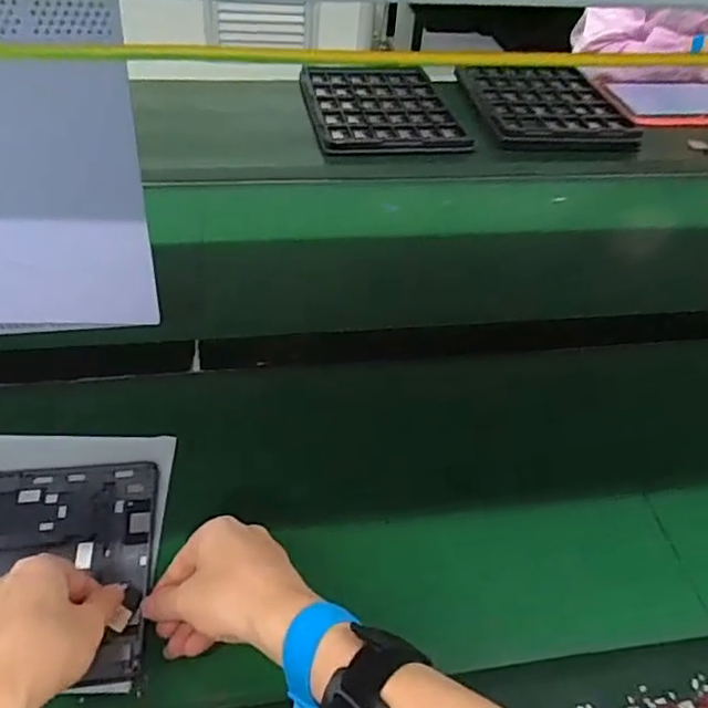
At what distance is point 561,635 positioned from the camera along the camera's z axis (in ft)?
1.88

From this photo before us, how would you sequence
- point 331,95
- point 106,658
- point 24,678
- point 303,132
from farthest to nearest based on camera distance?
point 331,95 > point 303,132 > point 106,658 > point 24,678

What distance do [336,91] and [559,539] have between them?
0.80 m

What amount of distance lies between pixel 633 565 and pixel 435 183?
52.6 cm

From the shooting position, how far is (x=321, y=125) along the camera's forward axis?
95.1 cm

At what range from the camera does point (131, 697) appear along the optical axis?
41.0cm

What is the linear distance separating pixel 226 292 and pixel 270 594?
47.8cm

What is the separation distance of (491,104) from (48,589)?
914 millimetres

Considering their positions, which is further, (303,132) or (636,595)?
(303,132)

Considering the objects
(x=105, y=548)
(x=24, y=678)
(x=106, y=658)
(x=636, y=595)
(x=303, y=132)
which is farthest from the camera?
(x=303, y=132)

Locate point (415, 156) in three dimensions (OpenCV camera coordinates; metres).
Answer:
(0.088, -0.282, 0.916)

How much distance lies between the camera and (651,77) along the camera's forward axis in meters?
1.23

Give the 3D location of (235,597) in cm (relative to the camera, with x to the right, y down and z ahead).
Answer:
(-6.8, 14.0, 36.8)

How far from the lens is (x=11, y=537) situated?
480 mm

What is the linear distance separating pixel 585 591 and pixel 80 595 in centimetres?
41.3

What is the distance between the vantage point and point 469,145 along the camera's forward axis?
0.94 m

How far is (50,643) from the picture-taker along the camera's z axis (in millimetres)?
334

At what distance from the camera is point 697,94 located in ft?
3.97

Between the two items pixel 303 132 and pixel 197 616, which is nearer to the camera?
pixel 197 616

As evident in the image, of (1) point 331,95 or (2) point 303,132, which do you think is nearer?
(2) point 303,132

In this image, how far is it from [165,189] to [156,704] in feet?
1.96

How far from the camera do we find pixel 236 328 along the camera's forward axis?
30.95 inches

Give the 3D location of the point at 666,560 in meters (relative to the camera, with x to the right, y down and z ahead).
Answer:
(0.251, 0.165, 0.515)
